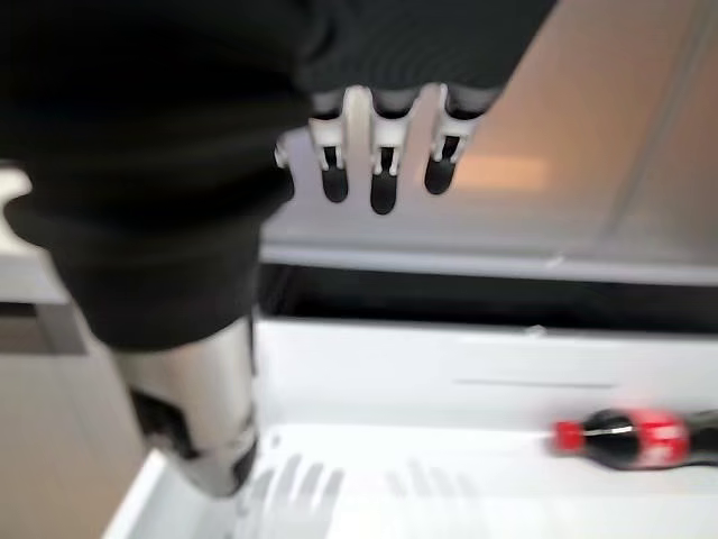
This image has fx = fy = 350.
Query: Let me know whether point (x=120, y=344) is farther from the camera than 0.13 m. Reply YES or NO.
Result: NO.
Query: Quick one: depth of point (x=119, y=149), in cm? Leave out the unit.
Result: 5.0
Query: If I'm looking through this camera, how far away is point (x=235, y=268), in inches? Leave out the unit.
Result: 2.8
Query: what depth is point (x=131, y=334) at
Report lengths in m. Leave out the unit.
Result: 0.072
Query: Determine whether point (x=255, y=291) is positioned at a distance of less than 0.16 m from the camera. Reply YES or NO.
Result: YES.
